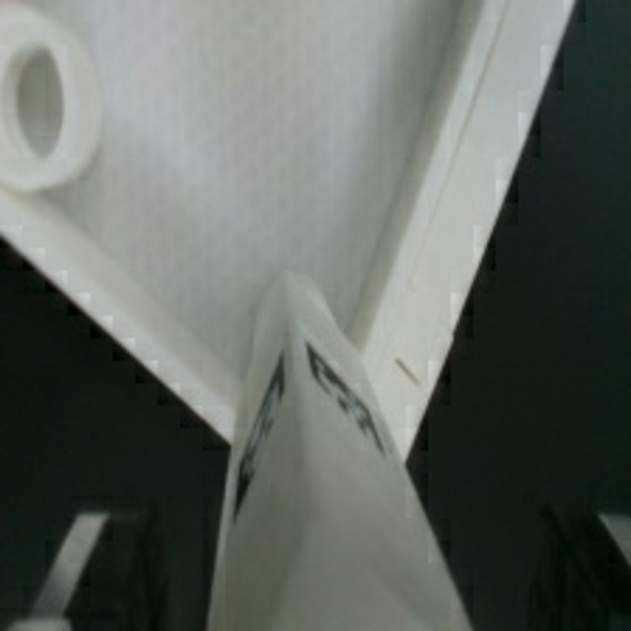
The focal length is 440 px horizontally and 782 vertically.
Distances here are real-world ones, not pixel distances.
Tell me how far it is between the point at (387, 485) and the point at (345, 474). Reply in plain English. Answer: The vector from the point at (387, 485) to the point at (345, 474) has a length of 1.7 centimetres.
Say the depth of the point at (387, 485). Reply in plain English. Answer: Seen from the camera, the point at (387, 485) lies at a depth of 8.6 centimetres.
What's the distance to the point at (133, 302) from the camera position? Reply in plain English. Answer: In camera coordinates, the point at (133, 302) has a depth of 16.0 centimetres.
From the camera's point of view, is the point at (128, 184) or the point at (345, 474) farther away? Reply in plain English. Answer: Between the point at (128, 184) and the point at (345, 474), the one that lies farther from the camera is the point at (128, 184).
